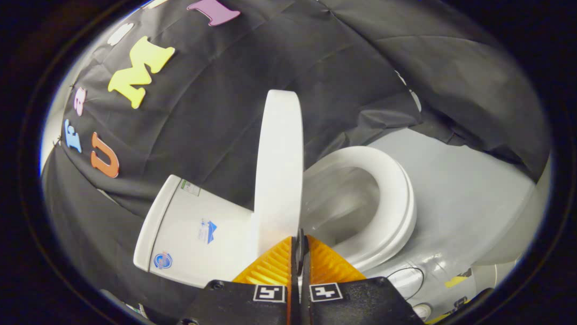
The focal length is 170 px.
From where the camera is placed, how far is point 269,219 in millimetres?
136

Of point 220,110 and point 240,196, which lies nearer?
point 220,110

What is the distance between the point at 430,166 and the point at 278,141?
78.7 centimetres

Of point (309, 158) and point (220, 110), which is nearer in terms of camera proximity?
point (220, 110)

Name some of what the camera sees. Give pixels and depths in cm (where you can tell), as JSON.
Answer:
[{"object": "toilet lid", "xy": [279, 166], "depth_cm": 14.1}, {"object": "yellow tape strip", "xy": [456, 281]}]

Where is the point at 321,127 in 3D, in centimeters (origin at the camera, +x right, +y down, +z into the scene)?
(19.8, -24.6, 102.9)

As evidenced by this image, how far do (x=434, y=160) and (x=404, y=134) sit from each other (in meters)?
0.311

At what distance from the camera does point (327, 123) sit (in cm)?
101.8

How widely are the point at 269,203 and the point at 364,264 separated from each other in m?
0.268

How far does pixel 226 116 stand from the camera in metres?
0.835

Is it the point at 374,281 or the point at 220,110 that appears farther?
the point at 220,110

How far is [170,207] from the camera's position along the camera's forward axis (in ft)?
1.240

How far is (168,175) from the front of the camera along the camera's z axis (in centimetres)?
87.8

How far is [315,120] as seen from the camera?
39.06 inches

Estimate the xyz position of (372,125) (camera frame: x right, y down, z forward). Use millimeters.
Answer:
(518, -273, 961)

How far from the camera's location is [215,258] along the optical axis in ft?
1.167

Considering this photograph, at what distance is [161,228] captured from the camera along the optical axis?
30.2 cm

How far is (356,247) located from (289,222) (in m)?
0.204
